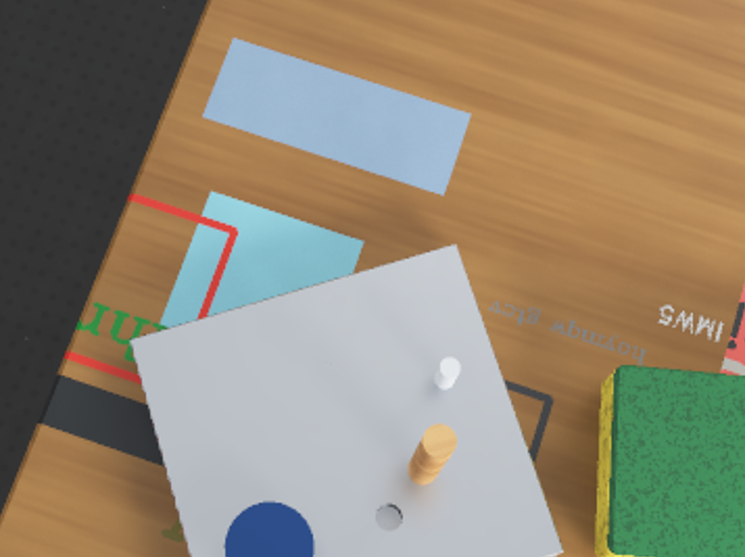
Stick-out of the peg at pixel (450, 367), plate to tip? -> Roughly 2.0 cm.
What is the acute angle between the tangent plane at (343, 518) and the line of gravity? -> Roughly 90 deg.
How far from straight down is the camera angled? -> Roughly 16 deg.
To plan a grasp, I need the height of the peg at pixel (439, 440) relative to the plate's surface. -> Roughly 6.4 cm.
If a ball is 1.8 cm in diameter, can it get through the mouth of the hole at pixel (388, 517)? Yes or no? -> No.
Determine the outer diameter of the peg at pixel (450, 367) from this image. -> Roughly 0.7 cm.
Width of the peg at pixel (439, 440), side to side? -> Roughly 1.1 cm.
